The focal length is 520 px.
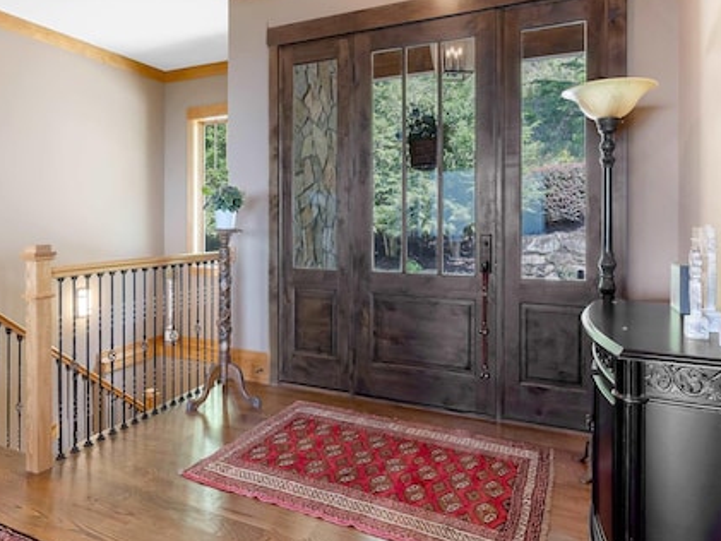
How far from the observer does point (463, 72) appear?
129 inches

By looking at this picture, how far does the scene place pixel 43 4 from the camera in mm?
4045

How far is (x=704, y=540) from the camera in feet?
5.00

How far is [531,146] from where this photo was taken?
3.15 metres

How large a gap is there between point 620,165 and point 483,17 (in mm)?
1219

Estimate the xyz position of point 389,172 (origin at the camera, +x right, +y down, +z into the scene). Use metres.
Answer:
(0.19, -0.68, 3.51)

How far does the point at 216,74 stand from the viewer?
5.95 metres

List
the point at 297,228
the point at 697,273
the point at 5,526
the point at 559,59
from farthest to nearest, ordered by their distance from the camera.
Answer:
the point at 297,228, the point at 559,59, the point at 5,526, the point at 697,273

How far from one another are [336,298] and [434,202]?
0.99m

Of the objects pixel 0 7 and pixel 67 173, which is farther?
pixel 67 173

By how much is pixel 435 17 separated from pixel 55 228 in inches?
162

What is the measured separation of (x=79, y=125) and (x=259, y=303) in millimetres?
3019

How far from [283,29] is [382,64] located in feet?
2.83

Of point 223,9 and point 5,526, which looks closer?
point 5,526

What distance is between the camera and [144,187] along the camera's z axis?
19.9 feet

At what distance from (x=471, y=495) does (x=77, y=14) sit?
15.9 feet

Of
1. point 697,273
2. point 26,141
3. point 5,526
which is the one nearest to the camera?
point 697,273

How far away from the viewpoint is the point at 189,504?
2325 millimetres

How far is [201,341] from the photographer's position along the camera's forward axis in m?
5.34

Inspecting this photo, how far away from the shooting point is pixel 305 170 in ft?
12.4

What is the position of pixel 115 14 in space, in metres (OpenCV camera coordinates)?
(-2.22, -2.32, 4.34)

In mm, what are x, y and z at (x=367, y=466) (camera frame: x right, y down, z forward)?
(22, 977, 2735)

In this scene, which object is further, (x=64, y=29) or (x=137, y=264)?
(x=64, y=29)
